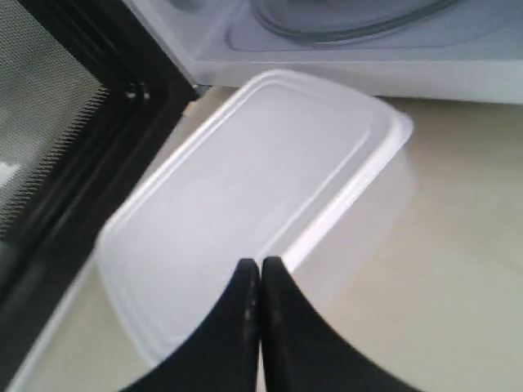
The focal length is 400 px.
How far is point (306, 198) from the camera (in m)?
0.208
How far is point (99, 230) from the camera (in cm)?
35.6
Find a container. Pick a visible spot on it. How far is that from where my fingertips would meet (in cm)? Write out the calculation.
Where the fingertips would meet: pixel (258, 286), depth ≈ 12.0 cm
Container: pixel (271, 177), depth ≈ 23.2 cm
Ahead = object depth − fingertip depth = 23.2 − 12.0 = 11.2 cm
Right of the fingertips ≈ 0.7 cm
Down from the fingertips ≈ -3.3 cm
Distance = √(ahead² + right² + down²) = √(11.2² + 0.7² + (-3.3)²) = 11.7 cm
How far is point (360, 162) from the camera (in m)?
0.202
